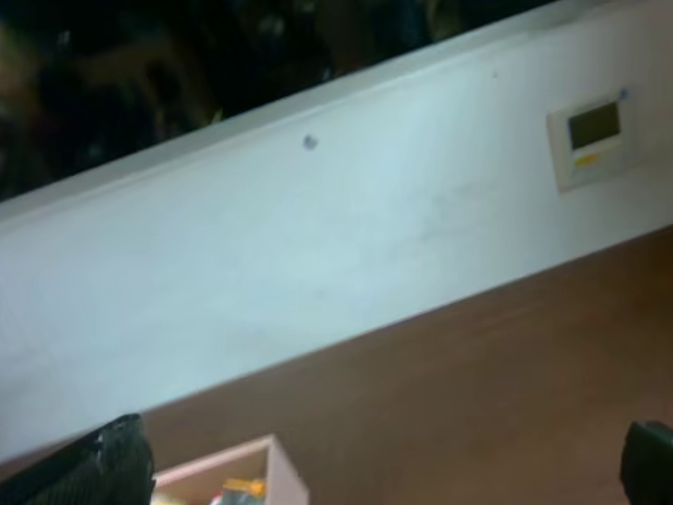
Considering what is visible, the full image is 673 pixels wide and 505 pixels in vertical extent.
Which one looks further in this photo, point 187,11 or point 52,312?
point 52,312

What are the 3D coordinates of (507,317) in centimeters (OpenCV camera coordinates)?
(26.2, 9.9, 74.9)

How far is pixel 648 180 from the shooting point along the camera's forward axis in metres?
0.76

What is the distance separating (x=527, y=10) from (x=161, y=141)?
51.8cm

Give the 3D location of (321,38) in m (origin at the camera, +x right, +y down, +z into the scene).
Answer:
(-0.017, -0.275, 0.655)

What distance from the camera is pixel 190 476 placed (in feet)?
1.90

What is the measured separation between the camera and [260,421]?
2.484 feet

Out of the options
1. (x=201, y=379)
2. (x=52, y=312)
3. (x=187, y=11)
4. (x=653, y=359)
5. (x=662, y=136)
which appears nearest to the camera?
(x=653, y=359)

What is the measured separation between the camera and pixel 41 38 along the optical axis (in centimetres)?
64.4

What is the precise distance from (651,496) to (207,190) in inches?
28.12

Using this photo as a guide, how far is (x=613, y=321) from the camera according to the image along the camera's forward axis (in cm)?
65.7

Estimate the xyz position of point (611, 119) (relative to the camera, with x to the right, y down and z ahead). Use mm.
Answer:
(405, -197, 703)

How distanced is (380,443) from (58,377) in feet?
1.82

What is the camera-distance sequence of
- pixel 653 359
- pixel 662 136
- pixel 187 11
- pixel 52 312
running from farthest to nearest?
pixel 52 312 → pixel 662 136 → pixel 187 11 → pixel 653 359

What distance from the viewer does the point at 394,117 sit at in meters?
0.71

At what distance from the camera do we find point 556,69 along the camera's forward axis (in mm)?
681

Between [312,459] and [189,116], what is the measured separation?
476mm

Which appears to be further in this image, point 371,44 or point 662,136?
point 662,136

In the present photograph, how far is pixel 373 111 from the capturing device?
70.1 cm

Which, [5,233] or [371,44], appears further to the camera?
[5,233]

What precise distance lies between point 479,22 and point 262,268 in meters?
0.47

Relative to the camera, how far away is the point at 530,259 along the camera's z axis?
0.81m

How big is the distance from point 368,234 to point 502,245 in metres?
0.22
